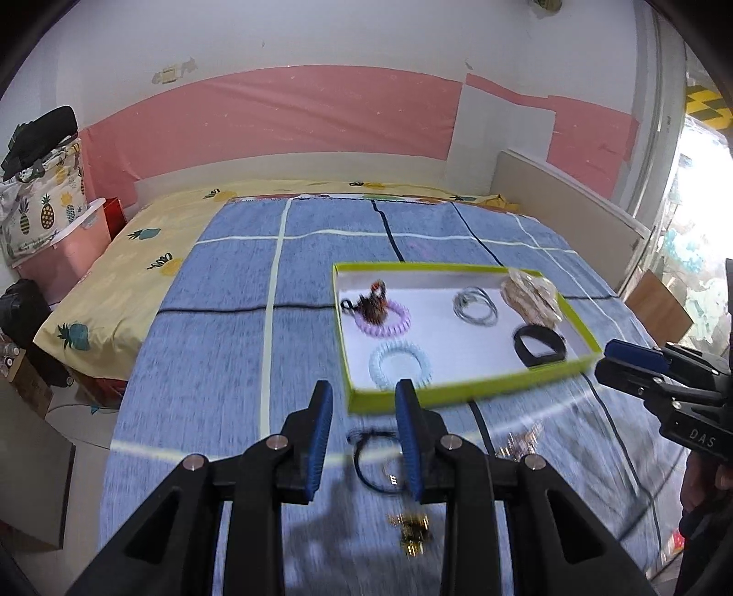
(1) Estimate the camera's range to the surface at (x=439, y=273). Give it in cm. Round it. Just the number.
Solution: 31
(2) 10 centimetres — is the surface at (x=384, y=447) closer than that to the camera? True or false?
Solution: false
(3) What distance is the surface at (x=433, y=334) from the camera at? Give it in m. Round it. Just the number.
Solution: 0.26
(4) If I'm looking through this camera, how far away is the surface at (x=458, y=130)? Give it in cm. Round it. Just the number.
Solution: 117
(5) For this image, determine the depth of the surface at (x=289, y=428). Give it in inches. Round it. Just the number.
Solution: 3
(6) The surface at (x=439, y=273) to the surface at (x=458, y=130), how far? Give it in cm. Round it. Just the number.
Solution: 132
